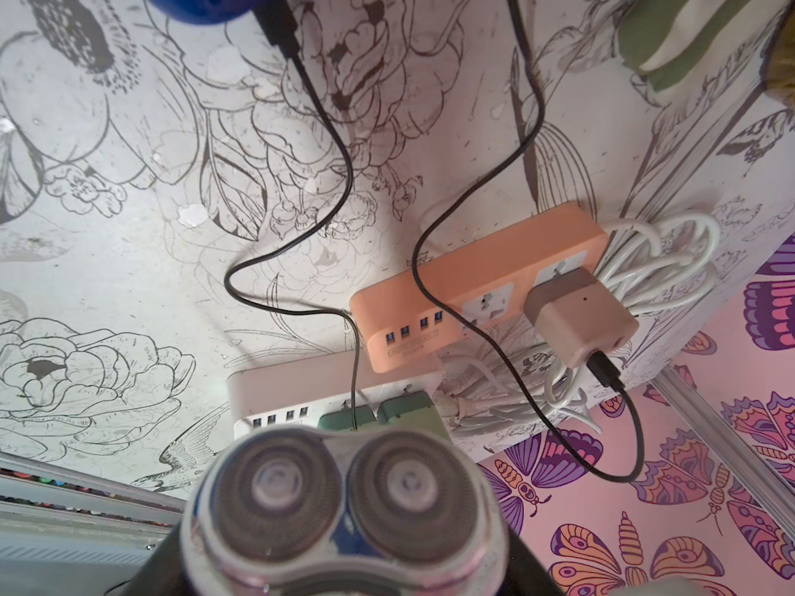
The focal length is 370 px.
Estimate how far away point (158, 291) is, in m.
0.178
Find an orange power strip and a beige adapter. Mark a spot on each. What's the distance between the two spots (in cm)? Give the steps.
Orange power strip: pixel (480, 279), depth ~ 21.9 cm
Beige adapter: pixel (576, 313), depth ~ 22.1 cm
Difference in the image plane ~ 6.1 cm
Depth difference = 22.1 - 21.9 = 0.2 cm
Total distance = sqrt(difference in the image plane**2 + depth difference**2) = sqrt(6.1**2 + 0.2**2) = 6.1 cm
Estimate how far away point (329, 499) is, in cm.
6.5
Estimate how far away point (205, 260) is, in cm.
17.5
